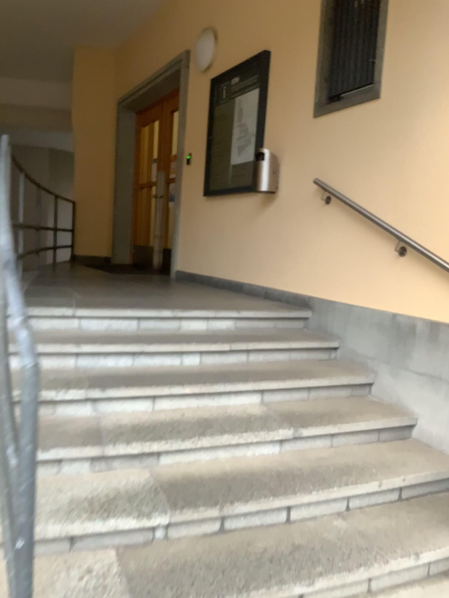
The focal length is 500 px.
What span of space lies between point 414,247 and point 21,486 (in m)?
2.26

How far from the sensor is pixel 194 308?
331 centimetres

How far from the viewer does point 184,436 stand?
90.5 inches

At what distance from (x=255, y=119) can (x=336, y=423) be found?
8.96 feet

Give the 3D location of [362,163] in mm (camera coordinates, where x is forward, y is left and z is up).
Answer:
(3129, -866, 805)

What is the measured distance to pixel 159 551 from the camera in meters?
1.86

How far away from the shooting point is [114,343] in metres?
2.89

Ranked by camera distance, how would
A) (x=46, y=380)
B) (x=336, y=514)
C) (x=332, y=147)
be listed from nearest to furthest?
(x=336, y=514)
(x=46, y=380)
(x=332, y=147)

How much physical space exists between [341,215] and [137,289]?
166 centimetres

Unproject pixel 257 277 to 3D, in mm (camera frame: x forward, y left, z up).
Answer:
(4176, -280, 121)

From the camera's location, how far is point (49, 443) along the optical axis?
211 cm

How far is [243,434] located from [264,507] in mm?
437

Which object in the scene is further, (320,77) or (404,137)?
(320,77)

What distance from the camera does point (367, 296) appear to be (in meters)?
3.09

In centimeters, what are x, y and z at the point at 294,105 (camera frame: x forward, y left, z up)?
(373, -53, 140)

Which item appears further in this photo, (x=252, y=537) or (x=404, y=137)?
(x=404, y=137)

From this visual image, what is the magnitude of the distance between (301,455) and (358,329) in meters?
1.00

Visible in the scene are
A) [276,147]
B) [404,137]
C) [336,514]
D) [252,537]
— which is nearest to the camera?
[252,537]

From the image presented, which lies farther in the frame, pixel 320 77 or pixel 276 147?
pixel 276 147

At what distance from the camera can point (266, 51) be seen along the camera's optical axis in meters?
4.09

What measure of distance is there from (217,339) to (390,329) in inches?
40.8

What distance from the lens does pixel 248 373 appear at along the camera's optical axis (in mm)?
2887

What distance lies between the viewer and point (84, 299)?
132 inches
